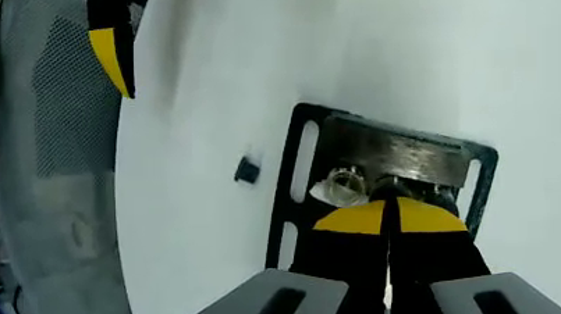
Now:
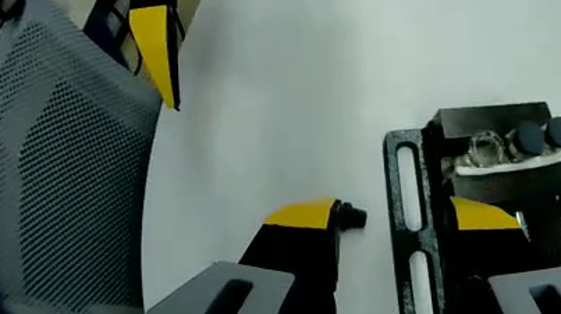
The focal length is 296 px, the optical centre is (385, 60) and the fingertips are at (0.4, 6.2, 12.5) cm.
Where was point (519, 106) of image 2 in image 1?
[443, 146]
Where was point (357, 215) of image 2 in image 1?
[251, 170]
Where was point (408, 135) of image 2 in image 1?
[320, 113]
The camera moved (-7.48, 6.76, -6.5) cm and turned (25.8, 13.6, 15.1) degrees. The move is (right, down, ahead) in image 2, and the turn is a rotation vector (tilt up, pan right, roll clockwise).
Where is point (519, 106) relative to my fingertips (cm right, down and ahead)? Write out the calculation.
Match in image 1: (443, 146)
Lens distortion: significant, but it mostly cancels in the depth
Corrected for the turn = (443, 146) rotated by (-25.8, -13.6, -15.1) degrees = (423, 303)
Disparity in y = 303 - 106 = 197 px
Pixels from centre = 303 - 60 = 243 px
Depth = (focal length · move down - pixels from centre · move ahead) / disparity = (296 · 6.76 - 243 · (-6.5)) / 197 = (2000.96 - (-1579.5)) / 197 = 3580.46 / 197 = 18.2 cm
Right of the camera ≈ 9.0 cm
Down from the camera ≈ 3.0 cm
Offset = (right, down, depth) - fingertips = (9.0, 3.0, 18.2) - (0.4, 6.2, 12.5) = (8.6, -3.2, 5.7) cm
Is that point where the fingertips would close? no
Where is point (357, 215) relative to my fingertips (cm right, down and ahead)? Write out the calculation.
Match in image 1: (251, 170)
Lens distortion: too large to triangulate
Estimated depth ≈ 15.7 cm
Right of the camera ≈ -1.7 cm
Down from the camera ≈ 9.1 cm
Offset = (right, down, depth) - fingertips = (-1.7, 9.1, 15.7) - (0.4, 6.2, 12.5) = (-2.1, 2.9, 3.2) cm
Is that point where the fingertips would close? no
